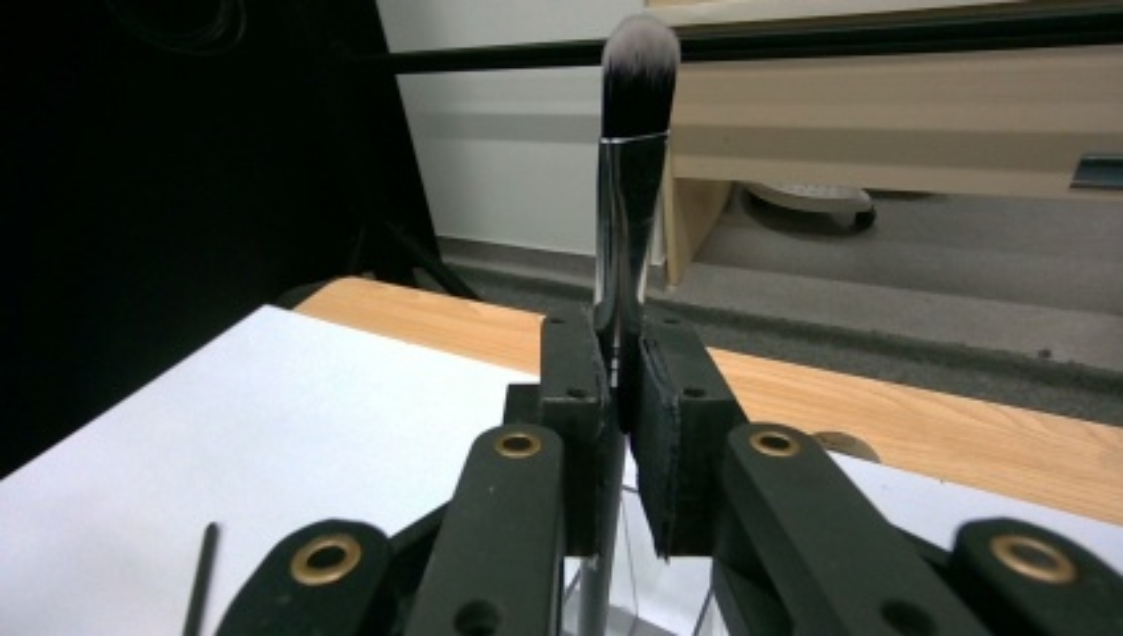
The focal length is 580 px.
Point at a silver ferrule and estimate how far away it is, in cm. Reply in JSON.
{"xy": [629, 178], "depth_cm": 8.2}
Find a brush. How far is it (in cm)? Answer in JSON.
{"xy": [642, 46], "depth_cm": 7.5}
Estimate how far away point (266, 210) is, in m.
1.389
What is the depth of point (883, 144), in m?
1.194
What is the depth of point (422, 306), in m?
0.588
